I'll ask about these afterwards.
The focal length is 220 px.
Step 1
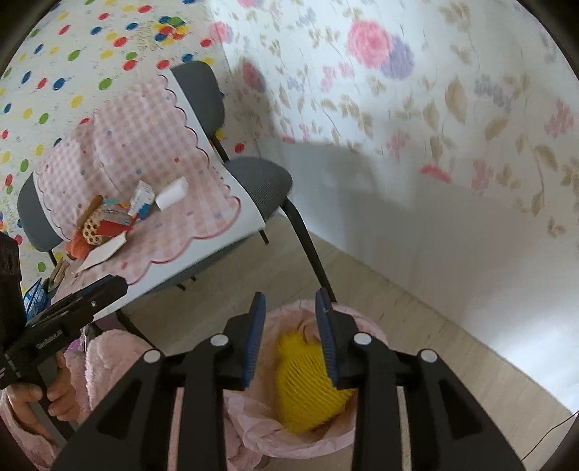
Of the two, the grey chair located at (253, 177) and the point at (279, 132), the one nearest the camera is the grey chair located at (253, 177).
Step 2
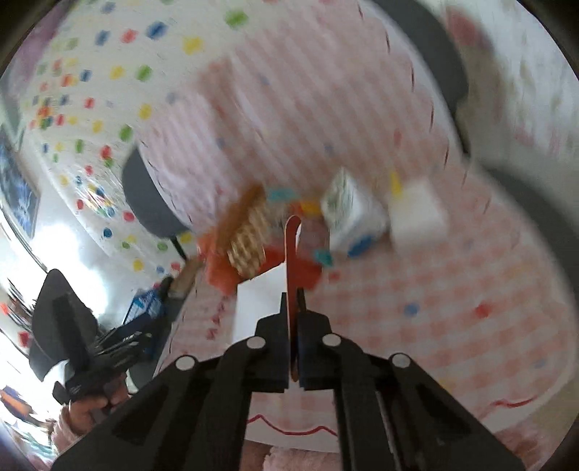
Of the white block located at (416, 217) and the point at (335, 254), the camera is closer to the white block located at (416, 217).
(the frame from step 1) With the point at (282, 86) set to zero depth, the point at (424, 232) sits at -3.2 in.
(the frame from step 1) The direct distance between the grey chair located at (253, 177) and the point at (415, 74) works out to 14.1 in.
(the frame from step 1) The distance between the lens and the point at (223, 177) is 17.2 in.
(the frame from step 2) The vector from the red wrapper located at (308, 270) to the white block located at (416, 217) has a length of 5.7 in.
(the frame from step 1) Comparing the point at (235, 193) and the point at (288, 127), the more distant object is the point at (288, 127).
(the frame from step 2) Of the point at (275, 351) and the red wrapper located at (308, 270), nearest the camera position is the point at (275, 351).
